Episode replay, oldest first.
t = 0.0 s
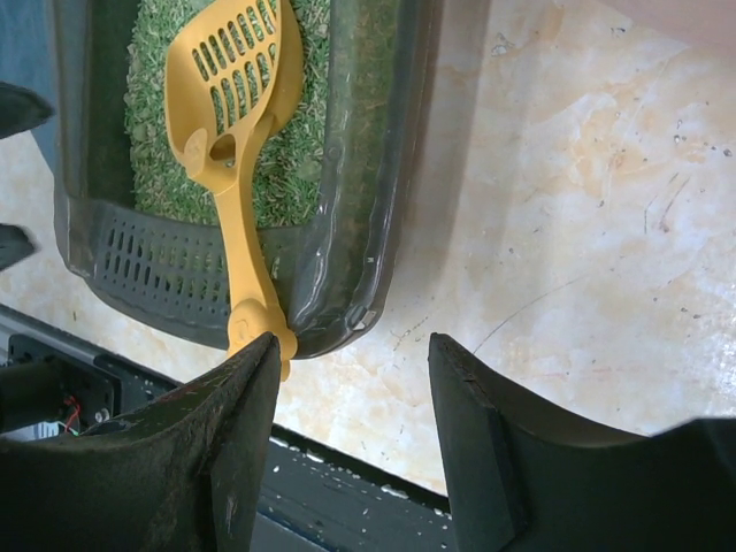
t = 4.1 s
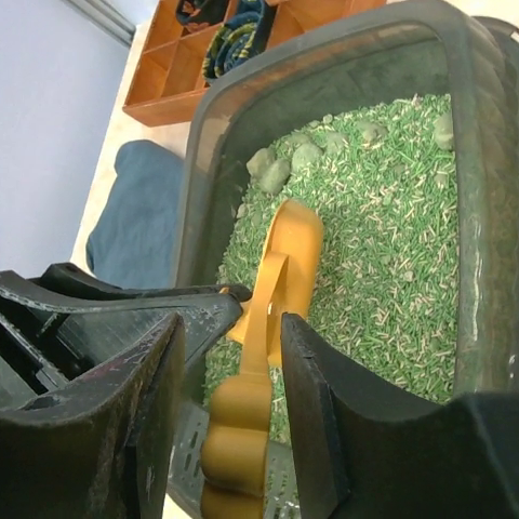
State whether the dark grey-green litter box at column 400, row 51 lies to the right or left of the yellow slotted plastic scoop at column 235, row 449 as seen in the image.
right

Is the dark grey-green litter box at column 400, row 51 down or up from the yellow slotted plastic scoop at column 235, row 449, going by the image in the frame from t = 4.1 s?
up

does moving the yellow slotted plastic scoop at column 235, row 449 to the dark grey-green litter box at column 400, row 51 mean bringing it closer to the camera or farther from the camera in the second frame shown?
farther

